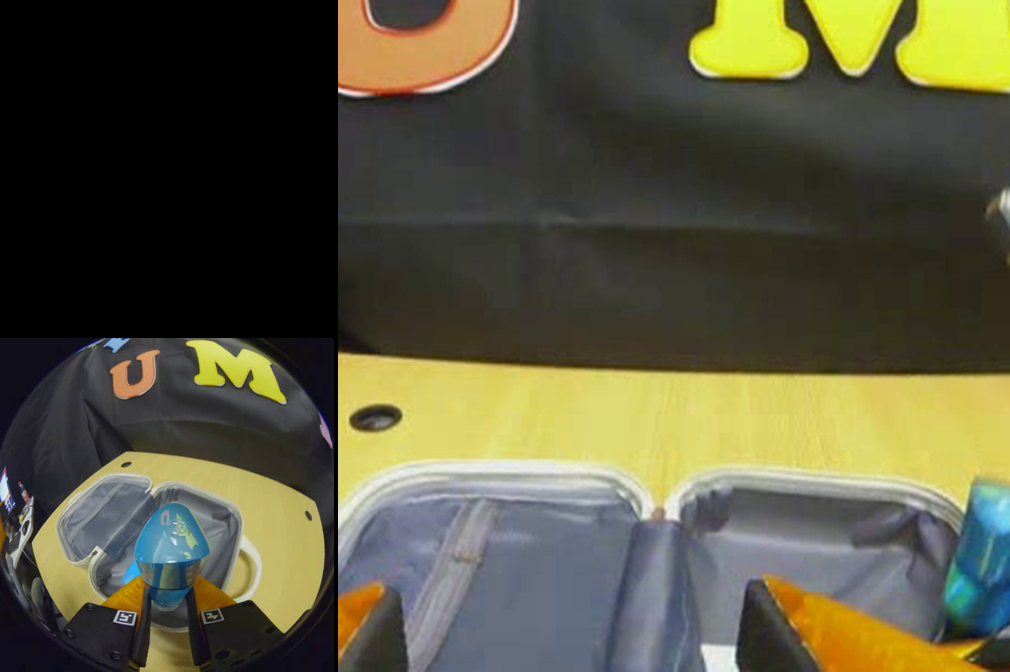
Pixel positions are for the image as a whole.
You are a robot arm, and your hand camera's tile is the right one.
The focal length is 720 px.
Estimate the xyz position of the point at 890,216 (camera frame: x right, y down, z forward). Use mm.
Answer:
(209, -126, 640)

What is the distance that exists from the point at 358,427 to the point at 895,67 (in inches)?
23.81

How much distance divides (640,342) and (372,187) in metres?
0.324

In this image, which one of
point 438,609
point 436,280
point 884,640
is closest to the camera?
point 884,640

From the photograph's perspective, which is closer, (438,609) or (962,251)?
(438,609)

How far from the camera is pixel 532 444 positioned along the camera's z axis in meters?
0.585

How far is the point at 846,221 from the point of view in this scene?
64.5 cm

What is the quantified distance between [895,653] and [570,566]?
1.020 ft

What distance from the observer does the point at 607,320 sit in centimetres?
70.1

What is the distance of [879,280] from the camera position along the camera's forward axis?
679mm

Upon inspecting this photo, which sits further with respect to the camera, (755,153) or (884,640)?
(755,153)

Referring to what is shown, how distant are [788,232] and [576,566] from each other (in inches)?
16.09

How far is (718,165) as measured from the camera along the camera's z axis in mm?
626

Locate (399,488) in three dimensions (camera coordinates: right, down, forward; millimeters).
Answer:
(-176, 116, 424)

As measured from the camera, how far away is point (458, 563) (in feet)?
1.260

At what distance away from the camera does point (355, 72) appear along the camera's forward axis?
582mm

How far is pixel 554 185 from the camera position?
0.640 metres
